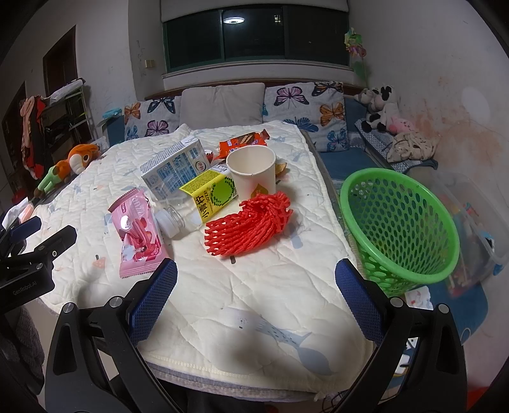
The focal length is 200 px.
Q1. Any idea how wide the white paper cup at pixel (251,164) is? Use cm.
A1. Maybe 5 cm.

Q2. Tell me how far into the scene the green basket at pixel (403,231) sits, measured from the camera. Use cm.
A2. Close to 39 cm.

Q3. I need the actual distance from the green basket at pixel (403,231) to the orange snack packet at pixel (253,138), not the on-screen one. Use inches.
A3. I get 17 in.

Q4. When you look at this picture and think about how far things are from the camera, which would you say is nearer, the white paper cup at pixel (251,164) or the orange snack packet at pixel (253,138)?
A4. the white paper cup

